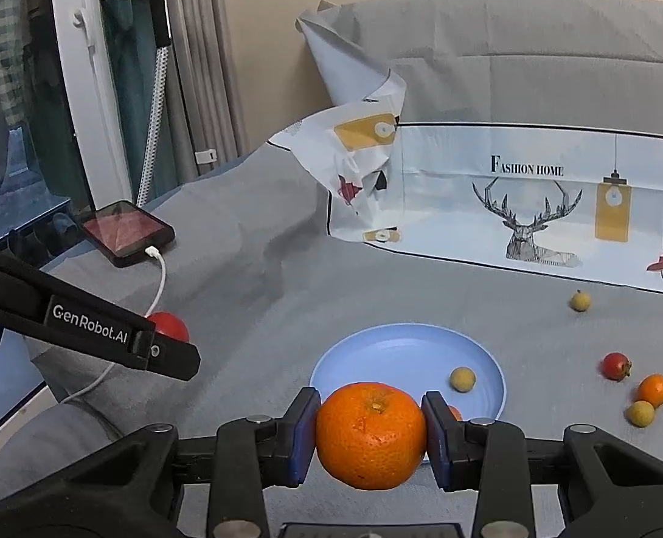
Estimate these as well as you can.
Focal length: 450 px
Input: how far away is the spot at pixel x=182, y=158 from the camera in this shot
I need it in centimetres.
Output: The depth is 105.7 cm.
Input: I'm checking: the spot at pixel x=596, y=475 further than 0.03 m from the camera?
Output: yep
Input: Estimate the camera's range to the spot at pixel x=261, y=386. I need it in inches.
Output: Maybe 19.3 in.
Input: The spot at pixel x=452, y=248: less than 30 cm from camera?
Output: nope
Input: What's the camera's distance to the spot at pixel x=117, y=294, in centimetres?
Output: Looks like 41.7 cm.
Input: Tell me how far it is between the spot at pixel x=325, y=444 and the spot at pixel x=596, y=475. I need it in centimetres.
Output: 7.2 cm
